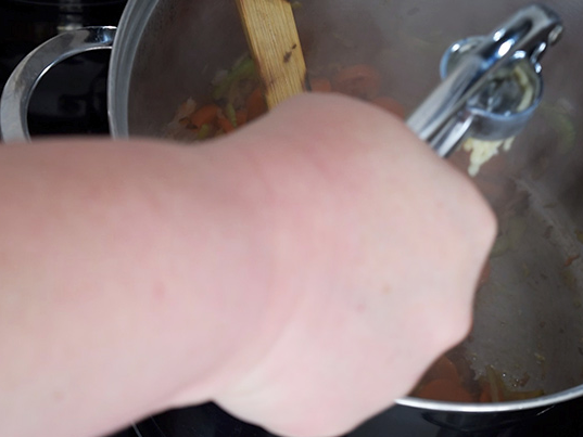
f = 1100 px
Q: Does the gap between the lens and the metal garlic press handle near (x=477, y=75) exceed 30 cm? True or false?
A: true
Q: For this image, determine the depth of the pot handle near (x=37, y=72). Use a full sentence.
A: In this image, the depth of the pot handle near (x=37, y=72) is roughly 54.3 cm.
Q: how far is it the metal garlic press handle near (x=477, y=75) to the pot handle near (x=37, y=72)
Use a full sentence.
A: The segment joining the metal garlic press handle near (x=477, y=75) and the pot handle near (x=37, y=72) has a length of 24.5 cm.
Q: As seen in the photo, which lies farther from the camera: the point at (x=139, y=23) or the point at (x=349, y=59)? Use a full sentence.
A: Between the point at (x=139, y=23) and the point at (x=349, y=59), the greater distance from the camera belongs to the point at (x=349, y=59).
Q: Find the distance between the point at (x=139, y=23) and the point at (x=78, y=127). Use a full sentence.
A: The distance from the point at (x=139, y=23) to the point at (x=78, y=127) is 15.2 cm.
